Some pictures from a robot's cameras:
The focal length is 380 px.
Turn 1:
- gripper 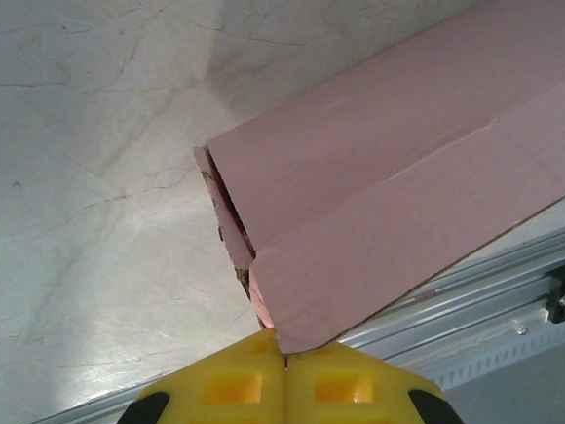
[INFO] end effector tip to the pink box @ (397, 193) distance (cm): 4.8
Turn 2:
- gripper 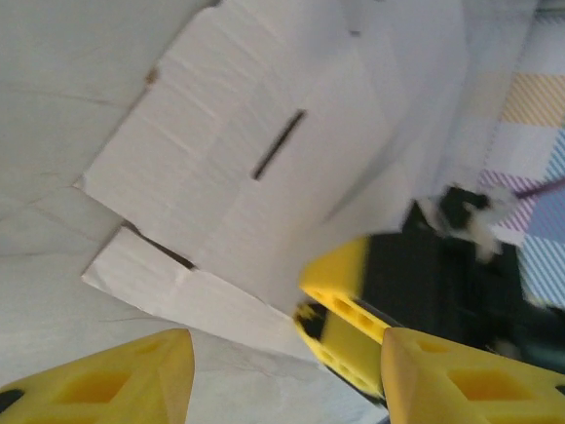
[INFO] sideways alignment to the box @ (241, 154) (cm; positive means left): 2.1
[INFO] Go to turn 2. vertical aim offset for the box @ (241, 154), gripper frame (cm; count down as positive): -1.4
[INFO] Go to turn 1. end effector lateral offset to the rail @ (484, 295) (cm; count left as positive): -18.8
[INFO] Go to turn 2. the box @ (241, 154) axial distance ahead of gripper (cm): 10.5
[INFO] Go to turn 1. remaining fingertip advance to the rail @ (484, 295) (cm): 21.4
